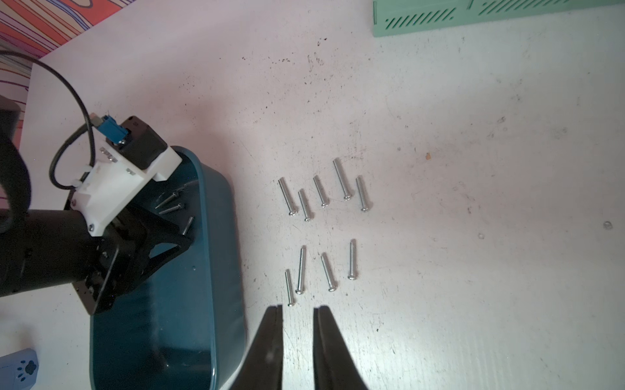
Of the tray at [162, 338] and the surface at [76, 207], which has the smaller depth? That would be the surface at [76, 207].
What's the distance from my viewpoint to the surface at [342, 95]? Close to 0.251 metres.
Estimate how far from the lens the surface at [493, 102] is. 0.201 metres or so.
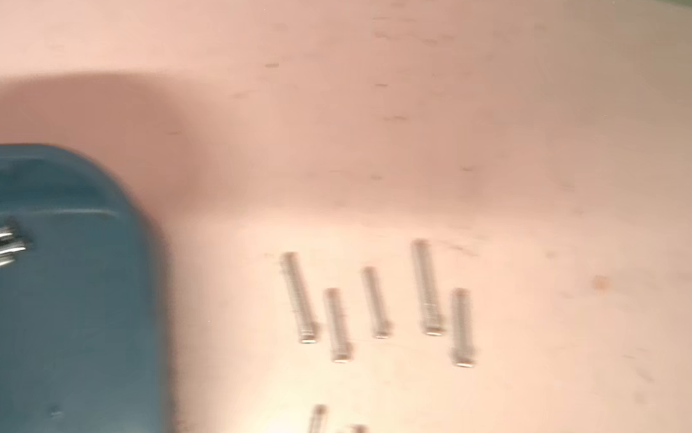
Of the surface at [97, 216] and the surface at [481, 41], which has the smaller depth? That would be the surface at [97, 216].
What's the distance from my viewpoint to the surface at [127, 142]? Close to 0.219 metres.
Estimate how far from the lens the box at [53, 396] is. 0.200 metres or so.
